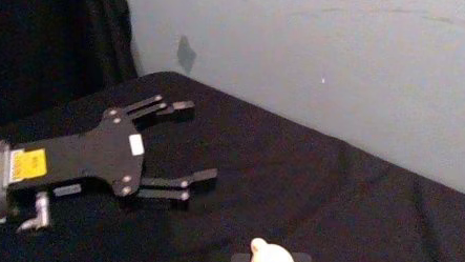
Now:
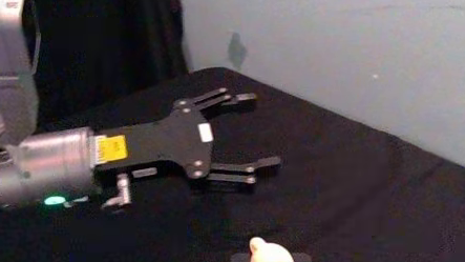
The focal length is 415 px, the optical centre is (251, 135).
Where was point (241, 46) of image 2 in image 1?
[190, 50]
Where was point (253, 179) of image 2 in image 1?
[187, 194]
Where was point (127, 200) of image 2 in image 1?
[46, 222]
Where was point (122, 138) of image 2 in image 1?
[42, 152]
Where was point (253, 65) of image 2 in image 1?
[202, 69]
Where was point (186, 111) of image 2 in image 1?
[116, 121]
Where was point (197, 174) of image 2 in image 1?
[125, 190]
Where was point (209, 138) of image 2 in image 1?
[140, 150]
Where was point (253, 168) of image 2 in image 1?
[188, 183]
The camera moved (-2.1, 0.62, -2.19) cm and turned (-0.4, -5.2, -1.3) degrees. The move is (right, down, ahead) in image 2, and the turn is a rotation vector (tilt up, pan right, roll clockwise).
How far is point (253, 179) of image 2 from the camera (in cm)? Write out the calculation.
Match in image 1: (187, 194)
Lens distortion: small
Without the rotation = (187, 194) rotated by (0.4, 5.2, 1.3) degrees = (224, 189)
Shift in x = 224 - 253 = -29 px
Pixels from centre = 224 - 251 = -27 px
Depth = (focal length * move right - pixels from centre * move ahead) / shift = (415 * (-2.1) - (-27) * (-2.19)) / (-29) = (-871.5 - 59.13) / (-29) = -930.63 / (-29) = 32.1 cm
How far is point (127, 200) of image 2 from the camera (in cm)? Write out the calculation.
Match in image 1: (46, 222)
Lens distortion: small
Without the rotation = (46, 222) rotated by (0.4, 5.2, 1.3) degrees = (89, 212)
Shift in x = 89 - 127 = -38 px
Pixels from centre = 89 - 251 = -162 px
Depth = (focal length * move right - pixels from centre * move ahead) / shift = (415 * (-2.1) - (-162) * (-2.19)) / (-38) = (-871.5 - 354.78) / (-38) = -1226.28 / (-38) = 32.3 cm
